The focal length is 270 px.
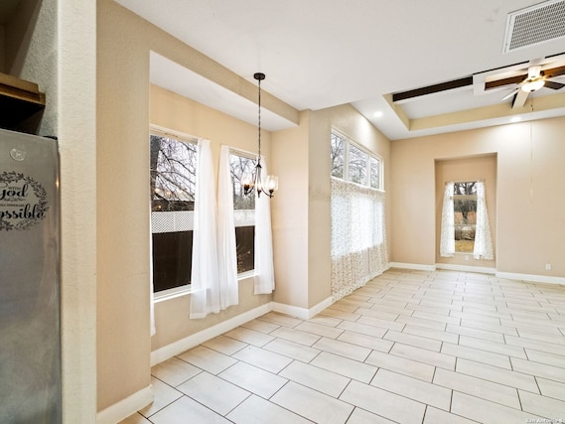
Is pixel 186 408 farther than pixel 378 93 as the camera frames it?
No

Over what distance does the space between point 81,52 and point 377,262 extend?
6106mm

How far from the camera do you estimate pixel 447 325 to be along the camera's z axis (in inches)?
136

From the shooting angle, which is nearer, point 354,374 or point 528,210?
point 354,374

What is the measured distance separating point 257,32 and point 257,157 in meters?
1.79

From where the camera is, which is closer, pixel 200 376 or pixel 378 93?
pixel 200 376

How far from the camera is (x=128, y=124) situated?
2.08 metres

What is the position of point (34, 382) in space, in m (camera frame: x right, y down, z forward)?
(-0.95, 0.65, 1.08)

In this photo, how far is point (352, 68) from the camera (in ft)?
9.10

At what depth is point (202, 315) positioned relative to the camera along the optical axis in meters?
3.00

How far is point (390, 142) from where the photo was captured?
7.33 meters

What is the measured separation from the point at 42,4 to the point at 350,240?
4.56 metres

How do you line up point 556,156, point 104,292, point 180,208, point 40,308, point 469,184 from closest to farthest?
point 40,308, point 104,292, point 180,208, point 556,156, point 469,184

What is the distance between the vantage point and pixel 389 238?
7218 millimetres

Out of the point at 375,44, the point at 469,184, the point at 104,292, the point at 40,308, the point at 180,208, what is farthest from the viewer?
the point at 469,184

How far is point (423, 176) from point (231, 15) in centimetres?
626

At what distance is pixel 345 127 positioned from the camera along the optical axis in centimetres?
481

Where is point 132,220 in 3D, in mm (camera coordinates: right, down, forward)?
(-1129, 67, 2097)

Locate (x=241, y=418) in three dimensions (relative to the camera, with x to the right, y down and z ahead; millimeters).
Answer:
(-286, 1477, 1949)

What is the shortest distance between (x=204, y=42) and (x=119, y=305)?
2.25 meters

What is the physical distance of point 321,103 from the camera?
3.65 metres

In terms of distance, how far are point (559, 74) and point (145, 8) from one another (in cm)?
507

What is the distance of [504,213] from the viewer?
19.3ft
